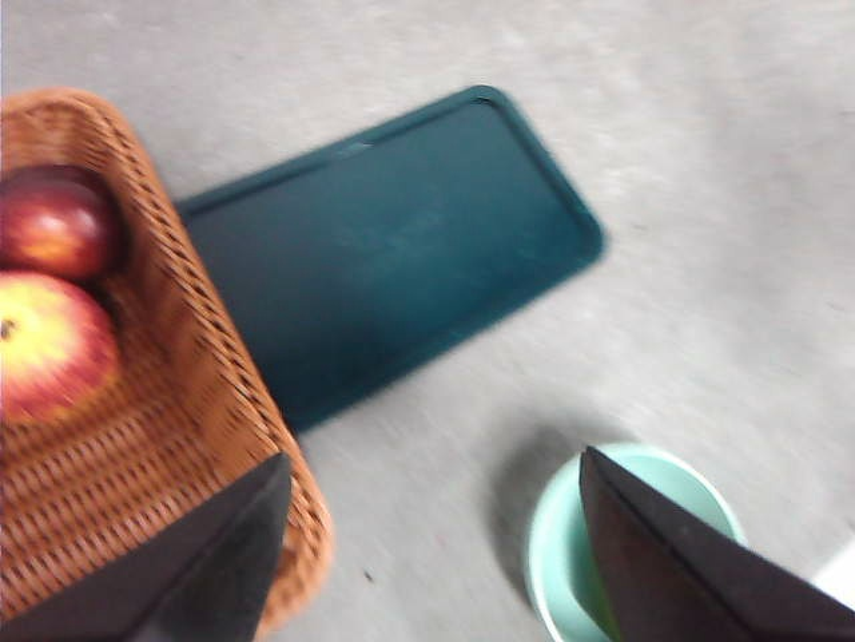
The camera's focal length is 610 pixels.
How far left or right should I steer the arm to line up with the bowl at (560, 537) in centimeters? 7.1 to the right
gripper to the dark teal tray at (388, 253): go left or go right? left
Would a 40 cm advance of the TCP along its approach vector fall short of the bowl at (560, 537)? no
What's the along-axis gap between the gripper tips and the dark teal tray at (388, 253) in centimeters? 28.2
